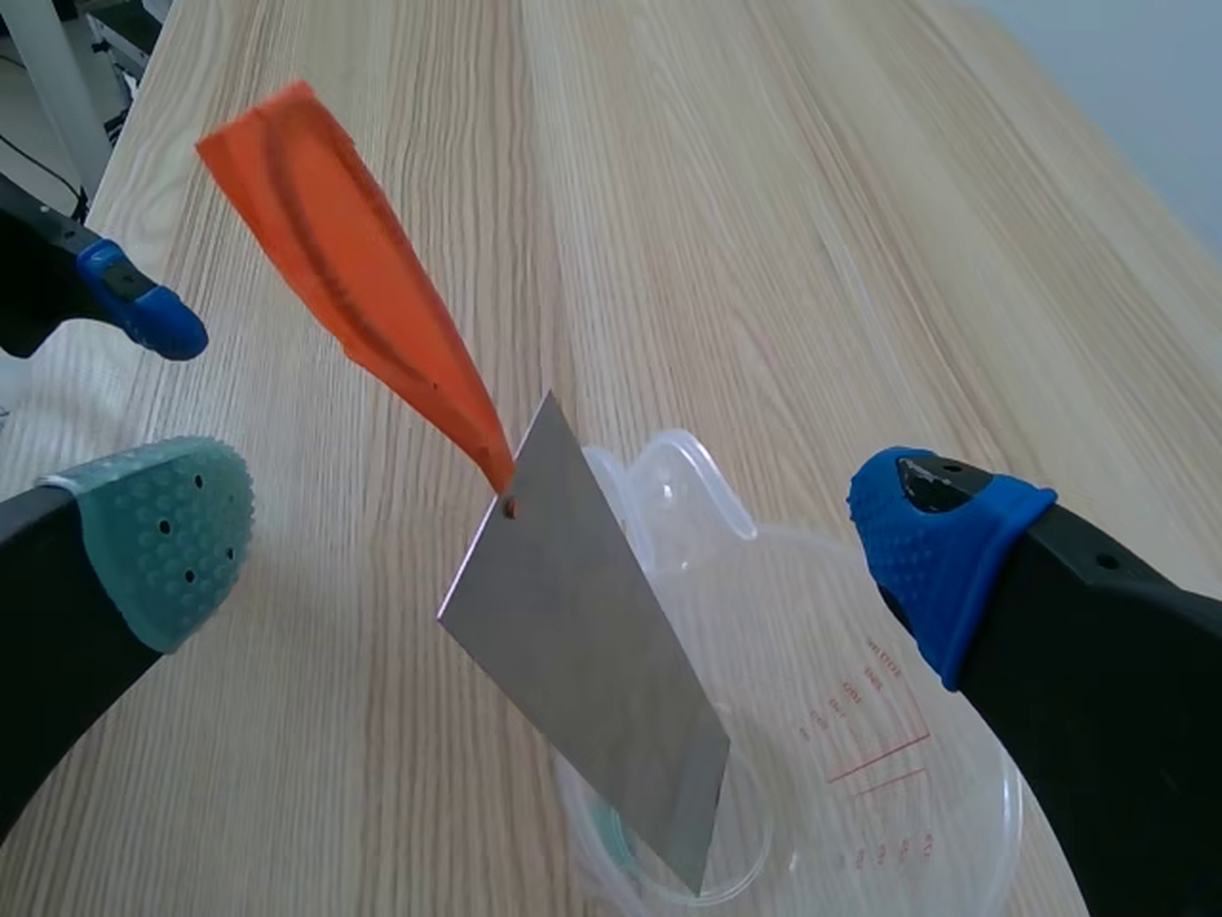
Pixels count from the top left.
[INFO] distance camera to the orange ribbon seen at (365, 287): 9.2 centimeters
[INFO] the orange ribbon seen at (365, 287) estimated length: 6.0 centimeters
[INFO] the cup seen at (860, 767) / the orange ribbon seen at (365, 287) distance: 17.4 centimeters
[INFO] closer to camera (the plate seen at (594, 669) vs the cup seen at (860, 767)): the plate
